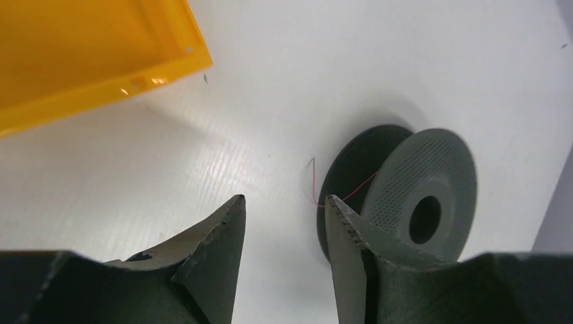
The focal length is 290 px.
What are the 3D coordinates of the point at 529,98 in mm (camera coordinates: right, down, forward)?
(467, -139, 545)

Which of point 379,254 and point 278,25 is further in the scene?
point 278,25

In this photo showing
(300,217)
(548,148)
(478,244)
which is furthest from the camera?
(548,148)

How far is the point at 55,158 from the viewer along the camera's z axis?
0.201 metres

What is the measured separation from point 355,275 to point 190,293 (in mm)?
45

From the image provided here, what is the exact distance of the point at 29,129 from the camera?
19.1cm

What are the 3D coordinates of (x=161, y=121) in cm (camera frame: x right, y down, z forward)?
(-10.0, -3.9, 23.1)

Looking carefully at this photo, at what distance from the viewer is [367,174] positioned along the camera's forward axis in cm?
33.7

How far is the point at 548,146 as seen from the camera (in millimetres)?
624

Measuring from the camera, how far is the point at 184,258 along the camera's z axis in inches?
2.71

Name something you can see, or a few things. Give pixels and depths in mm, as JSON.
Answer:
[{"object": "spool", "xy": [419, 196], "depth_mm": 306}, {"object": "yellow tray", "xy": [81, 54], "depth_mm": 198}]

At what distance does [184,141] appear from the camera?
0.242m

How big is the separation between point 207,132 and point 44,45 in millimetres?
121

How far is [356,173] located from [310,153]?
63 mm

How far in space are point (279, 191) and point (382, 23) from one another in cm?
22.6

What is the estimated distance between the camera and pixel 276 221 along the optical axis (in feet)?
0.984

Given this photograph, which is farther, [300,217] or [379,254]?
[300,217]

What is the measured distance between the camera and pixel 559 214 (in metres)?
0.672
